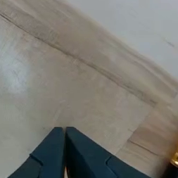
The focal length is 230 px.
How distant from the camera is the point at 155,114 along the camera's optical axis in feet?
0.37

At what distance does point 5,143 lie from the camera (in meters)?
0.11

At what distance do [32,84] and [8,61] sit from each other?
0.051ft

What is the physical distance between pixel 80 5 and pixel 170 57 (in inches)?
1.81

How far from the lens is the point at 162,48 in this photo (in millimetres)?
109

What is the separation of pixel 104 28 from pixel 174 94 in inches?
1.73

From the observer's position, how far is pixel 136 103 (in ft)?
0.37

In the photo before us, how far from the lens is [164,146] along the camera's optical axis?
116 mm

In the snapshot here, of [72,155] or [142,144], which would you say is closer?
[72,155]

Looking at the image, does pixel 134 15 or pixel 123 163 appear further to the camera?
pixel 134 15

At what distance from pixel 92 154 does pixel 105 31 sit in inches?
2.17

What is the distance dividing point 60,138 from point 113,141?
0.114 ft

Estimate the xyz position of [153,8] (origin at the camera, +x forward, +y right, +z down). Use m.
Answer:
(0.106, 0.027, -0.034)

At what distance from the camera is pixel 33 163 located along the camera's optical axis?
6.6 centimetres

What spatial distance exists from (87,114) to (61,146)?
0.03m

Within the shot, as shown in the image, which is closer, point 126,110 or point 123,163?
point 123,163

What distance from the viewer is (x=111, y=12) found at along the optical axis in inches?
4.09

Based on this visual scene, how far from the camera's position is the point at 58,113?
0.11 metres

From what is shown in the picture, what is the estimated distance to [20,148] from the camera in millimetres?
110

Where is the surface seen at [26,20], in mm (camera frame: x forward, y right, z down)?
(100, -28, -31)

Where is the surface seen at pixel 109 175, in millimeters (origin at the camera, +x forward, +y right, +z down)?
(63, 5, 24)
